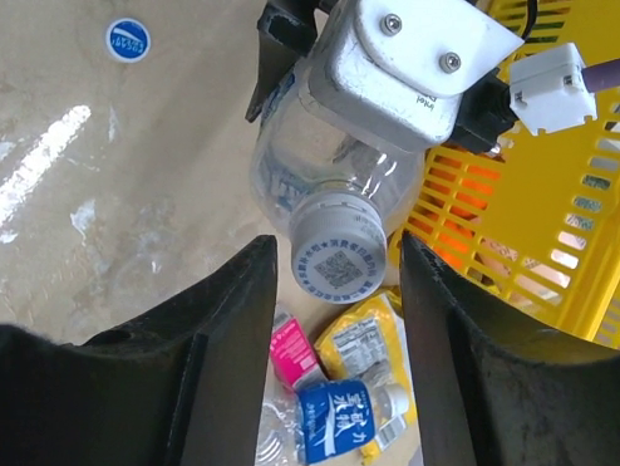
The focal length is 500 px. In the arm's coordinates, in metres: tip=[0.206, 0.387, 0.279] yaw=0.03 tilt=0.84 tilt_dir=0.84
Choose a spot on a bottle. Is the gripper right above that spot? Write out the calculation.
Bottle: at (333, 191)
Going straight down, the gripper lands at: (336, 245)
Offset right in the image ≈ 0.008 m
Offset up in the image ≈ 0.013 m
Image right, in the arm's axes = (cos(yaw), sin(yaw)) = (cos(0.03), sin(0.03)) = (1.000, 0.030)
Image up, in the arm's axes = (-sin(yaw), cos(yaw)) = (-0.030, 1.000)
Move = offset right × image right + offset up × image up = 0.008 × (1.000, 0.030) + 0.013 × (-0.030, 1.000) = (0.008, 0.013) m
New position = tip + move = (0.206, 0.387) + (0.008, 0.013) = (0.214, 0.400) m
Length of the move = √(0.008² + 0.013²) = 0.015 m
Lined up (within 0.02 m)? 0.015 < 0.02, so yes
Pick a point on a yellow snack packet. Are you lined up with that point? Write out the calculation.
Yellow snack packet: at (365, 335)
Going straight down, the gripper lands at: (336, 245)
Offset right in the image ≈ 0.209 m
Offset up in the image ≈ -0.242 m
Image right, in the arm's axes = (cos(yaw), sin(yaw)) = (cos(0.03), sin(0.03)) = (1.000, 0.030)
Image up, in the arm's axes = (-sin(yaw), cos(yaw)) = (-0.030, 1.000)
Move = offset right × image right + offset up × image up = 0.209 × (1.000, 0.030) + (-0.242) × (-0.030, 1.000) = (0.216, -0.236) m
New position = tip + move = (0.206, 0.387) + (0.216, -0.236) = (0.422, 0.151) m
Length of the move = √(0.216² + (-0.236)²) = 0.320 m
Lined up (within 0.02 m)? 0.320 ≥ 0.02, so no
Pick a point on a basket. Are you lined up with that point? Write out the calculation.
Basket: at (580, 225)
Going straight down, the gripper lands at: (336, 245)
Offset right in the image ≈ 0.279 m
Offset up in the image ≈ -0.081 m (measured parallel to the ground, though from here the point appears above the landing spot)
Image right, in the arm's axes = (cos(yaw), sin(yaw)) = (cos(0.03), sin(0.03)) = (1.000, 0.030)
Image up, in the arm's axes = (-sin(yaw), cos(yaw)) = (-0.030, 1.000)
Move = offset right × image right + offset up × image up = 0.279 × (1.000, 0.030) + (-0.081) × (-0.030, 1.000) = (0.281, -0.073) m
New position = tip + move = (0.206, 0.387) + (0.281, -0.073) = (0.487, 0.314) m
Length of the move = √(0.281² + (-0.073)²) = 0.290 m
Lined up (within 0.02 m)? 0.290 ≥ 0.02, so no
